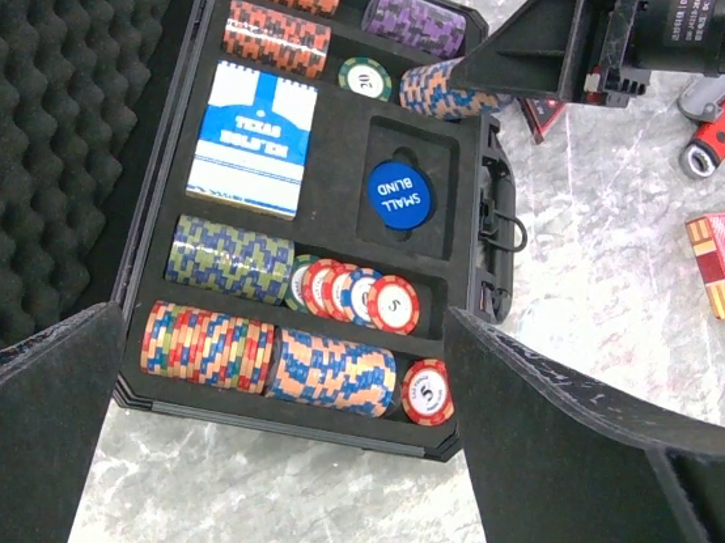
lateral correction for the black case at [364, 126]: right
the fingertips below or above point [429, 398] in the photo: above
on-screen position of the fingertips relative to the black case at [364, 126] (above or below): below
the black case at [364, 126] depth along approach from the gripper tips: 222 millimeters
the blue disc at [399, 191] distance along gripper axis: 198 millimeters
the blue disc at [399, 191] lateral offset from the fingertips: 71 millimeters to the right
